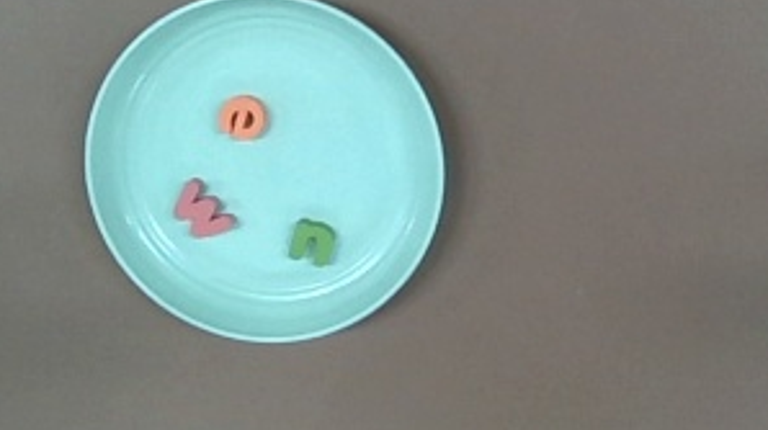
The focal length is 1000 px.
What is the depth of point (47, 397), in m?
0.607
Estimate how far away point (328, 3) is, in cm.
54.7
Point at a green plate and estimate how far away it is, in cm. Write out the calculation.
Pixel: (140, 196)
Edge pixels: (86, 167), (447, 167)
Size in pixels = 447 − 86 = 361 px
True size ≈ 19.9 cm
Depth = focal length × true size ÷ size in pixels = 1000 × 19.9 ÷ 361 = 55.1 cm
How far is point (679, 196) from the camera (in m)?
0.559
